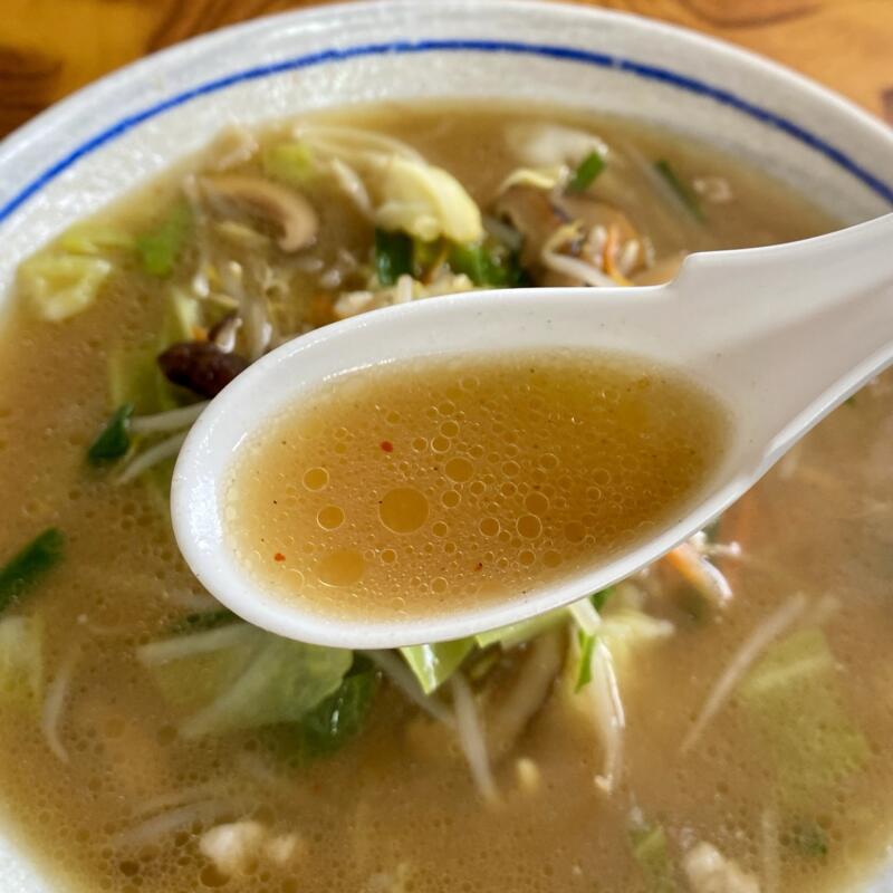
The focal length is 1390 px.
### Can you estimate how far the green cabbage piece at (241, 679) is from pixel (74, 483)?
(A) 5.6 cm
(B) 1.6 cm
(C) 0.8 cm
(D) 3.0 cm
(A)

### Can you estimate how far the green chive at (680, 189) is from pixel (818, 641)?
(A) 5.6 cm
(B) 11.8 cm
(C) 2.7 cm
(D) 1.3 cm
(B)

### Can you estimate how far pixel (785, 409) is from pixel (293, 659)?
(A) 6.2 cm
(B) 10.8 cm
(B)

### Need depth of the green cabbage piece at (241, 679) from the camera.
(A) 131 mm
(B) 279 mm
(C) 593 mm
(B)

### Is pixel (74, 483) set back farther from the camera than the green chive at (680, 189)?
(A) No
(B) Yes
(A)

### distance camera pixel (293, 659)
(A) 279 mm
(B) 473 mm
(A)

